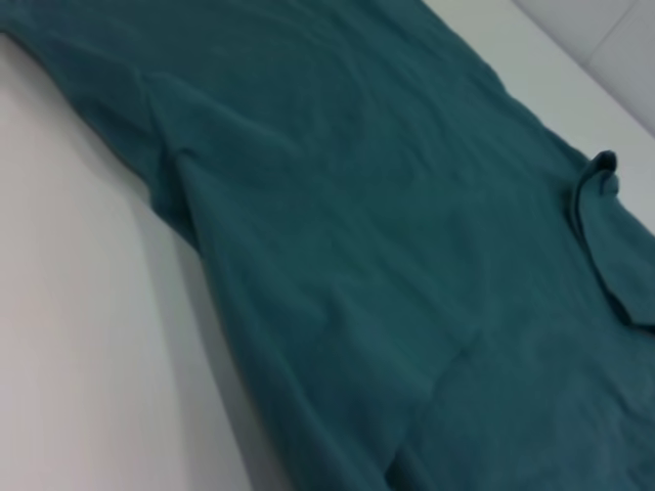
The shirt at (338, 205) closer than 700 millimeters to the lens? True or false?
True
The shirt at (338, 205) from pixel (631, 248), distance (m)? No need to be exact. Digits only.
0.29
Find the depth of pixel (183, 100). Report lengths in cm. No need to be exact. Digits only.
33
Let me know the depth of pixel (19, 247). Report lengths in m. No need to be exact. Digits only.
0.23
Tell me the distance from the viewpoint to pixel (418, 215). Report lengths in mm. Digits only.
387
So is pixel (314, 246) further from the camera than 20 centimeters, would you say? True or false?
True
